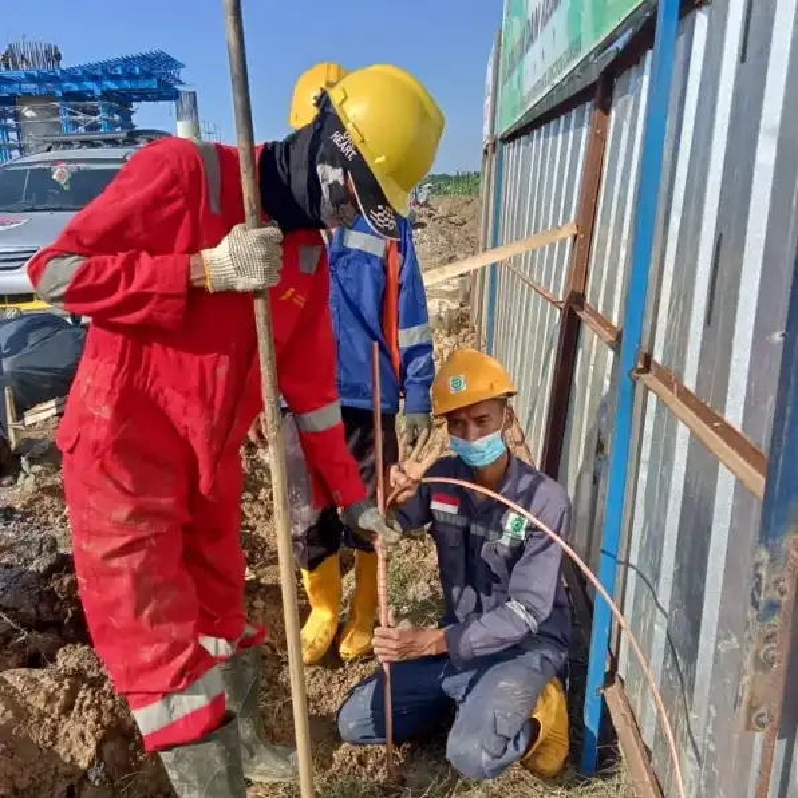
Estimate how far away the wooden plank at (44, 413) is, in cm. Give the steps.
Edges: (22, 420), (65, 404)
Physical span ≈ 35.3 cm
Apparent span = √((65 − 22)² + (420 − 404)²) = 46 px
Focal length ≈ 780 px
Distance = focal length × physical span ÷ apparent span = 780 × 35.3 ÷ 46 = 598.6 cm
